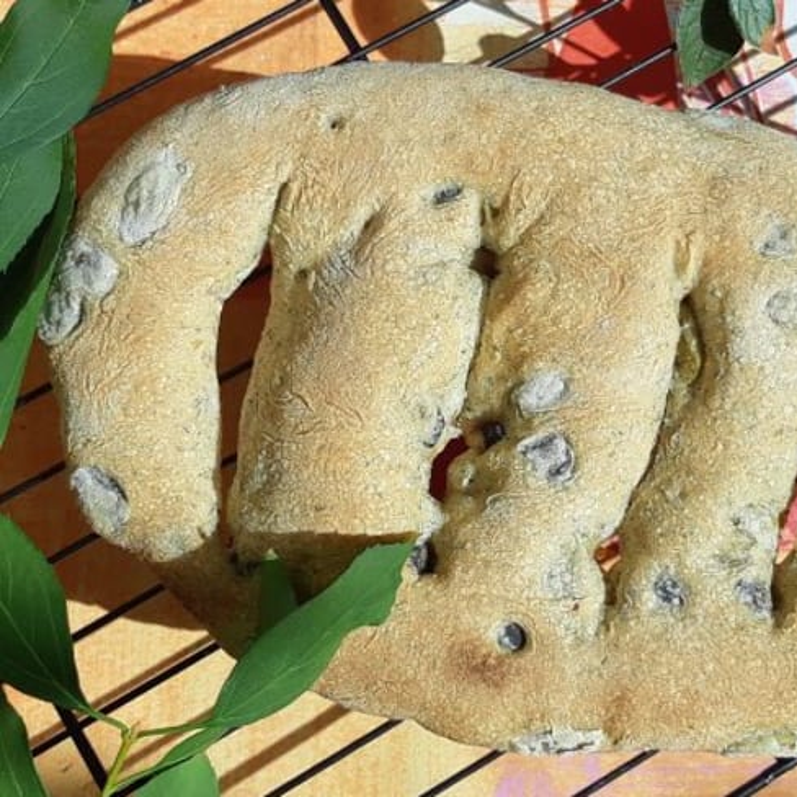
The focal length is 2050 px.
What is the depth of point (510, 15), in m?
0.808
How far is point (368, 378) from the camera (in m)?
0.625
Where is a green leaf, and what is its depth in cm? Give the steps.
Position in the image: (309, 639)
Edges: (211, 725), (410, 546)
Size in the image = √((410 - 211)² + (725 - 546)²) = 268 px
Actual size ≈ 7.6 cm
Depth = focal length × actual size / size in the image = 2050 × 7.6 / 268 = 58.1 cm
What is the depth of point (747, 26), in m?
0.694
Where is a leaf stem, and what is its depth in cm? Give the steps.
Position in the image: (175, 729)
Edges: (141, 735), (208, 719)
Size in the image = √((208 - 141)² + (735 - 719)²) = 69 px
Actual size ≈ 1.9 cm
Depth = focal length × actual size / size in the image = 2050 × 1.9 / 69 = 56.4 cm
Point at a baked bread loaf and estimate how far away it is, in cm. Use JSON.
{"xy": [556, 399], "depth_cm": 62.5}
